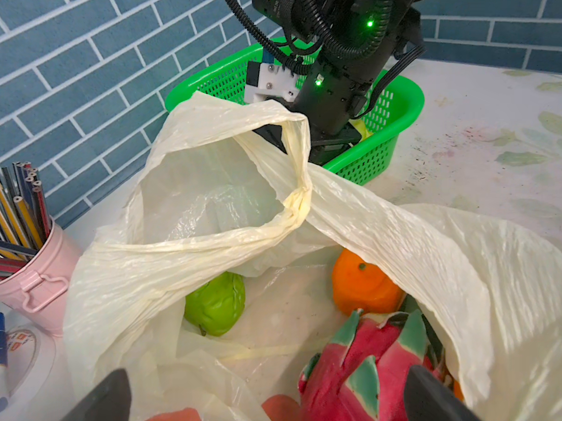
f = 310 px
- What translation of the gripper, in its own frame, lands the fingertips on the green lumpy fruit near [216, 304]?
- Go 4.5cm left, 14.1cm down and 17.9cm forward.
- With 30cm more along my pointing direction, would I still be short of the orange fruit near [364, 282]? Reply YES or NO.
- NO
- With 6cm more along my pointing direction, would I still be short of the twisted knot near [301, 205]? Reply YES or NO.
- YES
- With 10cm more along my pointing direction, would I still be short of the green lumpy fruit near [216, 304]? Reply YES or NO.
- YES
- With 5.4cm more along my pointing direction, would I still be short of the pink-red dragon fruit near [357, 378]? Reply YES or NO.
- YES
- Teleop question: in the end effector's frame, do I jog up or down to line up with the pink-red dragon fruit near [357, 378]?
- It's down in the gripper's frame.
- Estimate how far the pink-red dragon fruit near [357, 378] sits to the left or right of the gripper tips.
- It's 6.2cm right.
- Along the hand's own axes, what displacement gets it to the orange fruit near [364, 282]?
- You'd move 9.6cm right, 10.7cm down and 16.7cm forward.
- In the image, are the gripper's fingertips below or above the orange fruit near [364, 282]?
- In the image, the gripper's fingertips are below the orange fruit near [364, 282].
